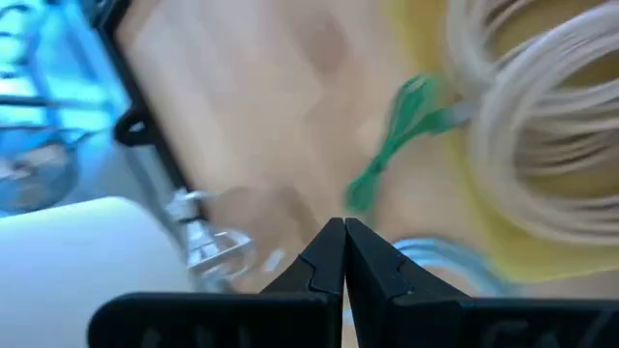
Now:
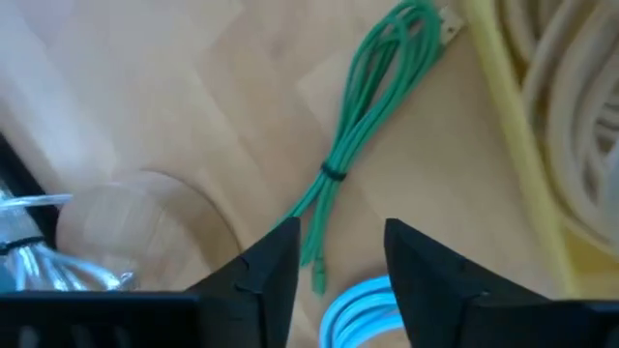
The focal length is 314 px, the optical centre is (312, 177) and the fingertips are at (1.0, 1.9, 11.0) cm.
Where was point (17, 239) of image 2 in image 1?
[191, 216]
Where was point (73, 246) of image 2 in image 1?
[219, 223]
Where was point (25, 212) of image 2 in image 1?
[194, 202]
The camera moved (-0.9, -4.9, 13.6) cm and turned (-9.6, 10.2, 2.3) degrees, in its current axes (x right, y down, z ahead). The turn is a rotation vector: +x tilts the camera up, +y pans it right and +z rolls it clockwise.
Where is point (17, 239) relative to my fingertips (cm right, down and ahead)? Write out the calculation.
Same point in image 1: (191, 216)
Lens distortion: small
Corrected for the turn = (191, 216) rotated by (9.6, -10.2, -2.3) degrees = (123, 171)
Shift in x = 123 - 17 = 106 px
Pixels from centre = 123 - 312 = -189 px
Depth = (focal length * move right - pixels from centre * move ahead) / shift = (314 * (-0.9) - (-189) * 13.6) / 106 = (-282.6 - (-2570.4)) / 106 = 2287.8 / 106 = 21.6 cm
Right of the camera: about -20.5 cm
Down from the camera: about 4.3 cm
Offset = (right, down, depth) - fingertips = (-20.5, 4.3, 21.6) - (1.0, 1.9, 11.0) = (-21.5, 2.4, 10.6) cm
Between the fingers? no
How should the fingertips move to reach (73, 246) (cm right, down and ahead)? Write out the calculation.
Same point in image 1: (219, 223)
Lens distortion: small
Corrected for the turn = (219, 223) rotated by (9.6, -10.2, -2.3) degrees = (157, 176)
Shift in x = 157 - 73 = 84 px
Pixels from centre = 157 - 312 = -155 px
Depth = (focal length * move right - pixels from centre * move ahead) / shift = (314 * (-0.9) - (-155) * 13.6) / 84 = (-282.6 - (-2108)) / 84 = 1825.4 / 84 = 21.7 cm
Right of the camera: about -16.7 cm
Down from the camera: about 4.9 cm
Offset = (right, down, depth) - fingertips = (-16.7, 4.9, 21.7) - (1.0, 1.9, 11.0) = (-17.7, 3.0, 10.7) cm
Between the fingers? no
